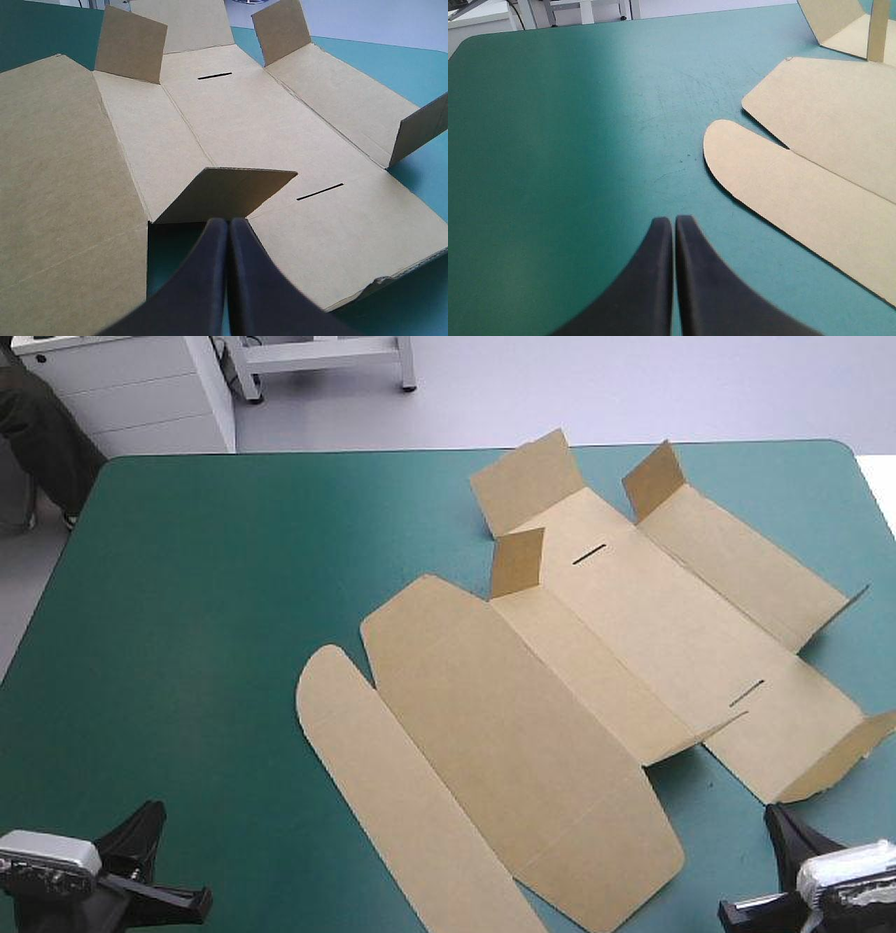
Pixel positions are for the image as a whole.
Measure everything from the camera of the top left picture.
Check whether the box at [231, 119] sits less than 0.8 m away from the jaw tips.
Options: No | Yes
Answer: Yes
